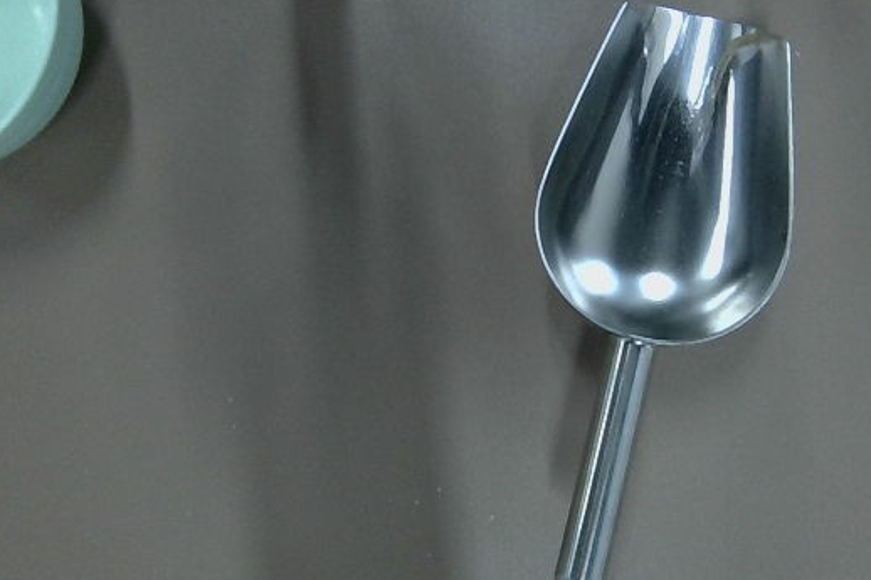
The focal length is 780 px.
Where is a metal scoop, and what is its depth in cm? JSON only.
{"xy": [665, 204], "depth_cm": 31.0}
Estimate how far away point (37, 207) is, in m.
0.35
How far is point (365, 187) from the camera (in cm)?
34.2
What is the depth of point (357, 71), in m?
0.34
